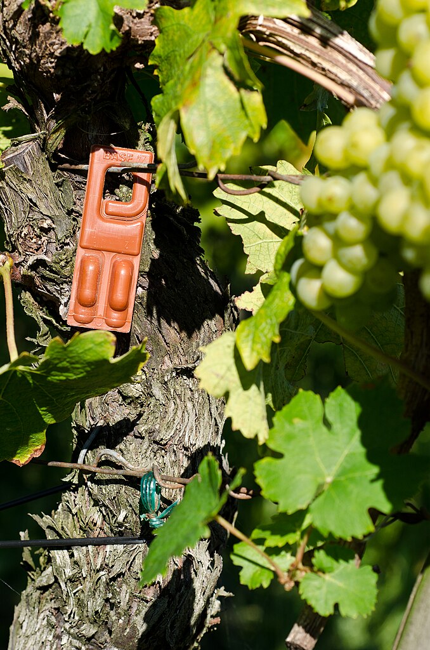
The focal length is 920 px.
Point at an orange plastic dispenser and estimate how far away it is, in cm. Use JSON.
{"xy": [110, 245], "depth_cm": 50.2}
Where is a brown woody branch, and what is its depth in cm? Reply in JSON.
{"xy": [318, 56], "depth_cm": 39.2}
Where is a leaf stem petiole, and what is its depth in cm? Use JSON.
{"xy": [250, 543], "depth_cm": 39.6}
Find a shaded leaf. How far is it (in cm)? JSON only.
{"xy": [187, 520], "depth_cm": 39.2}
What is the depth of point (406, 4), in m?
0.337
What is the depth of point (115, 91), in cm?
50.3
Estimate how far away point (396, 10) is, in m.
0.342
